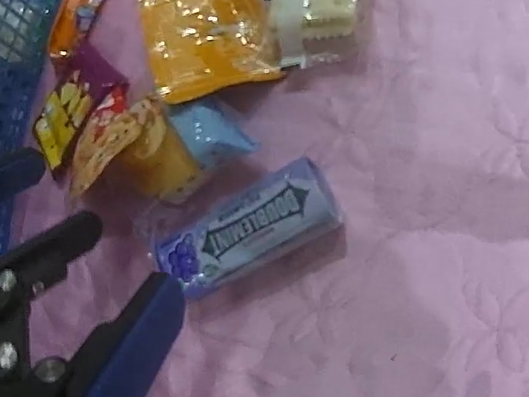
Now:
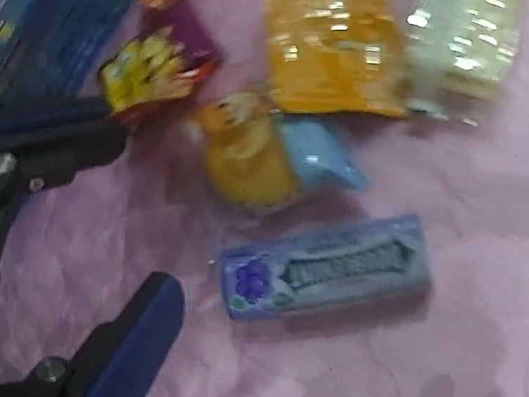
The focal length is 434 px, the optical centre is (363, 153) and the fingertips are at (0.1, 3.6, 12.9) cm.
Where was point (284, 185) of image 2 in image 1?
[186, 169]
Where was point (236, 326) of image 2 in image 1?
[191, 309]
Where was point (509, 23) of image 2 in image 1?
out of view
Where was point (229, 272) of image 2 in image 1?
[163, 259]
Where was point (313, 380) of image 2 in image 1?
[268, 341]
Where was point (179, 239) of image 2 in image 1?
[128, 245]
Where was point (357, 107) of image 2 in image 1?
[237, 80]
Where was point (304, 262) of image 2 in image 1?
[218, 230]
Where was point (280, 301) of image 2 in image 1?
[209, 273]
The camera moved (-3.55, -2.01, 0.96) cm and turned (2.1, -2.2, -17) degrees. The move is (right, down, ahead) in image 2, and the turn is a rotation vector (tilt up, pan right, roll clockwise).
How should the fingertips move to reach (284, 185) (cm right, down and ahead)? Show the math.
Match in image 1: (186, 169)
Lens distortion: too large to triangulate
Depth ≈ 16.0 cm
Right of the camera = (x - centre x) · depth / focal length = (284 - 363) · 16.0 / 434 = -2.9 cm
Down from the camera = (y - centre y) · depth / focal length = (185 - 153) · 16.0 / 434 = 1.2 cm
From the fingertips = (right, down, depth) - fingertips = (-2.9, 1.2, 16.0) - (0.1, 3.6, 12.9) = (-3.0, -2.4, 3.1) cm
Would closing now pinch that exact spot? no
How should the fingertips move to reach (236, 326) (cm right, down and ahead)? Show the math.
Match in image 1: (191, 309)
Lens distortion: too large to triangulate
Depth ≈ 16.5 cm
Right of the camera ≈ -5.3 cm
Down from the camera ≈ 7.2 cm
From the fingertips = (right, down, depth) - fingertips = (-5.3, 7.2, 16.5) - (0.1, 3.6, 12.9) = (-5.4, 3.6, 3.6) cm
Would closing now pinch that exact spot? no
